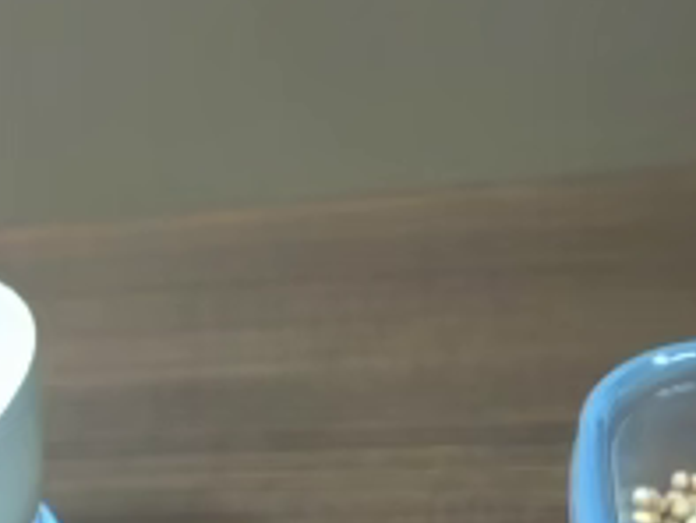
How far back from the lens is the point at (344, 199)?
It's about 0.645 m away.
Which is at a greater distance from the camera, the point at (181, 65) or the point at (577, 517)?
It's the point at (181, 65).
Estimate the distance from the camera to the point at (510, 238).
I'd say 0.572 m.
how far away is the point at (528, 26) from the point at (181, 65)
My estimate is 0.187 m.
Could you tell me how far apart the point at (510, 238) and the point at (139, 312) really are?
0.187 m
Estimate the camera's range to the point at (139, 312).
0.566 m.
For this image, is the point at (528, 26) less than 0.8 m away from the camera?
Yes
